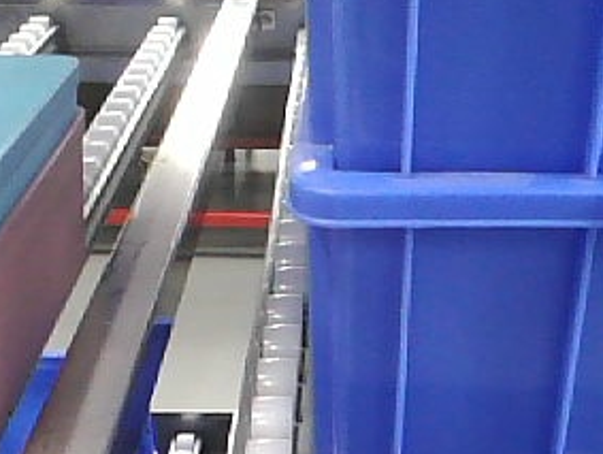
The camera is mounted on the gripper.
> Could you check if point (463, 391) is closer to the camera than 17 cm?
no
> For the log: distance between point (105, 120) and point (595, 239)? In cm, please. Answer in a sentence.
From point (105, 120) to point (595, 239) it is 66.5 cm.
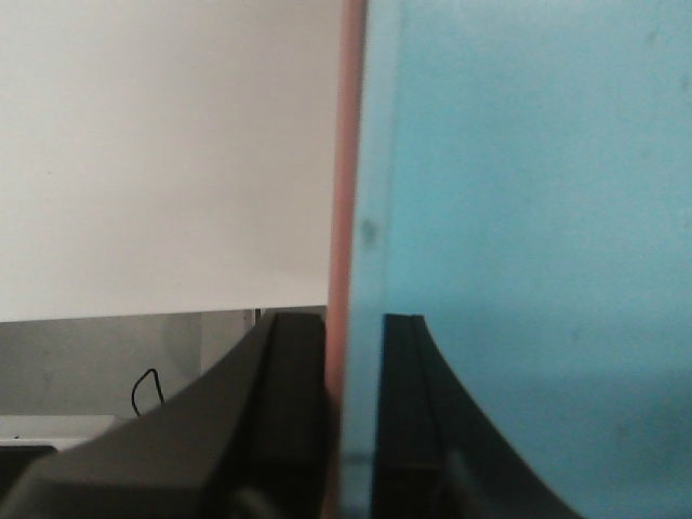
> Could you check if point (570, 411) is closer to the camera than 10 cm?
no
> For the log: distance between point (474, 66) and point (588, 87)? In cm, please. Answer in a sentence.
From point (474, 66) to point (588, 87) it is 3.8 cm.
